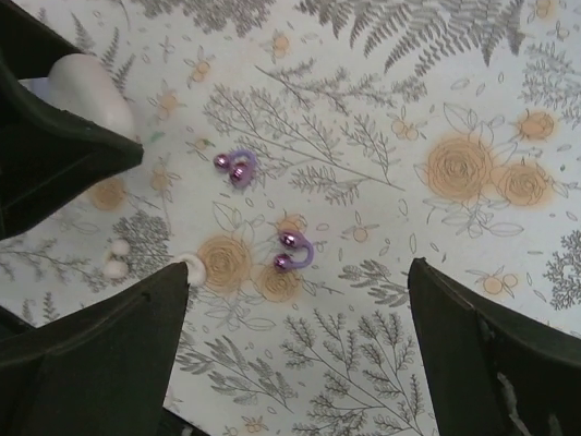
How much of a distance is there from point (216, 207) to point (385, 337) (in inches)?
5.73

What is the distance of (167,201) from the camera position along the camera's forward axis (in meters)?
0.315

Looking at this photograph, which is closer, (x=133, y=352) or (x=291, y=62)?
(x=133, y=352)

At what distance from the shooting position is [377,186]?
286 millimetres

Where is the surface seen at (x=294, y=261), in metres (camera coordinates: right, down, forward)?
(0.003, 0.029, 0.291)

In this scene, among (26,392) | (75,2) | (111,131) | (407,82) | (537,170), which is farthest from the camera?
(75,2)

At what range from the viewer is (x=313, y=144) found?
11.72 inches

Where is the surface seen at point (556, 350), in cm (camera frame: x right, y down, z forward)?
(4.7, 2.3, 7.3)

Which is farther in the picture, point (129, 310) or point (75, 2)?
point (75, 2)

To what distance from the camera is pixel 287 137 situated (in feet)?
0.990

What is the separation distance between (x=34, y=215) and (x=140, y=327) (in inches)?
5.05

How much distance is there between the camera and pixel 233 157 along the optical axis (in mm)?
308

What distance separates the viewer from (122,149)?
0.718 feet

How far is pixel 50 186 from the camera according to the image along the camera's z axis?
0.663ft

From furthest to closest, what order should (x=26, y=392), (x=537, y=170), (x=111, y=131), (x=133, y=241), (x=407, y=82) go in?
(x=133, y=241) → (x=407, y=82) → (x=537, y=170) → (x=111, y=131) → (x=26, y=392)

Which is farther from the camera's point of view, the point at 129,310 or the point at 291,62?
the point at 291,62

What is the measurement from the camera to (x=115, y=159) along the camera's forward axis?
0.221 metres

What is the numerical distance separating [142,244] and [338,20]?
0.215 meters

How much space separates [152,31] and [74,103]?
5.03 inches

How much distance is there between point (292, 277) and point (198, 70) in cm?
16.8

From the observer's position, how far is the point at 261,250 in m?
0.298

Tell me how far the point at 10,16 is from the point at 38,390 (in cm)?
21.5

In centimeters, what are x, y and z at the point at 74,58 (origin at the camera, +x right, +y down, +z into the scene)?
(-12.2, -9.0, 24.2)
